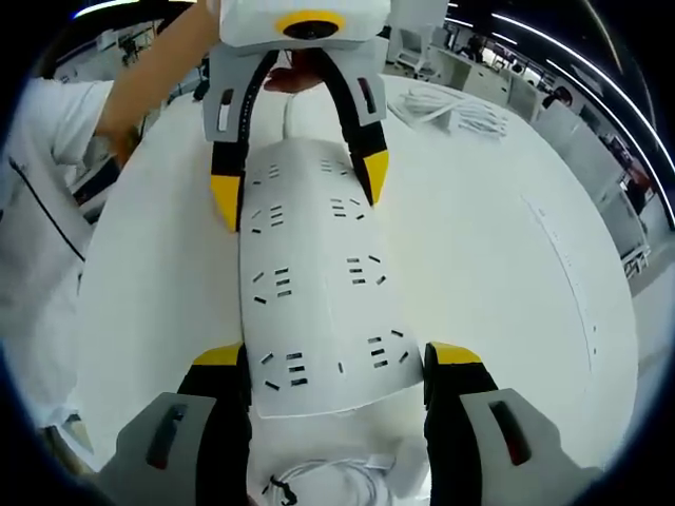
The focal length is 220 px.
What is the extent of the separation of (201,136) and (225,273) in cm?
21.9

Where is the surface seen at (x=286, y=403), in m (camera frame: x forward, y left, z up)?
(0.085, 0.024, -0.070)

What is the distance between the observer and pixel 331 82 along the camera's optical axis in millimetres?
111

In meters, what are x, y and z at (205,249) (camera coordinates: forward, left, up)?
(0.150, 0.101, 0.003)

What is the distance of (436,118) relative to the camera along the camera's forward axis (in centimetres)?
29.5

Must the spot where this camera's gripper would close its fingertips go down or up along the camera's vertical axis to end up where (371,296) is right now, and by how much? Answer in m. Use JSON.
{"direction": "up", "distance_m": 0.032}

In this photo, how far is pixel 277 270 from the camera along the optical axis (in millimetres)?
116

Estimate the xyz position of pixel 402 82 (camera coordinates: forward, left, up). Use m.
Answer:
(0.403, -0.157, 0.408)

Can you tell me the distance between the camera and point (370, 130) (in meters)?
0.131

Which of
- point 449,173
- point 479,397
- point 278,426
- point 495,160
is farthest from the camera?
point 495,160

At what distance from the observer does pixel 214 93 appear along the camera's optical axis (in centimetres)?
8.9

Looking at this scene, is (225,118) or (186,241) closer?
(225,118)

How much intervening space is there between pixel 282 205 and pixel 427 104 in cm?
29.6

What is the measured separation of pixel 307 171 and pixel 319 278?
0.083m

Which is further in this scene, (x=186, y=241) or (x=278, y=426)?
(x=186, y=241)

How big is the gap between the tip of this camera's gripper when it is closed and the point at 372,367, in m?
0.033

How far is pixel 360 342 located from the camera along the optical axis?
10.0cm

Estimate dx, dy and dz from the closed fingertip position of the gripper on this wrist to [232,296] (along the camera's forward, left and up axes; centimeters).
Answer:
(0.7, 8.1, 2.6)

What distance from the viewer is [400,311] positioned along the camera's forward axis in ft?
0.378

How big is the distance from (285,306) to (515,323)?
0.604 feet

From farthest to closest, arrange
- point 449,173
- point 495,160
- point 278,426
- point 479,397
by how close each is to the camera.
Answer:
point 495,160 > point 449,173 > point 278,426 > point 479,397

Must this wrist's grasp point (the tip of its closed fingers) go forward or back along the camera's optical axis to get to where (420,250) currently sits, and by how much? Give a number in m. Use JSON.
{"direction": "forward", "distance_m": 0.038}

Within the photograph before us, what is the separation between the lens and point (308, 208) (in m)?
0.135

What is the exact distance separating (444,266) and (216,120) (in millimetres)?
188

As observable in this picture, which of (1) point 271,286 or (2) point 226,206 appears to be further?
(2) point 226,206

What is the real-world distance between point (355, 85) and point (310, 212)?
0.086m

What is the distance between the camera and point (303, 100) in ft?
0.945
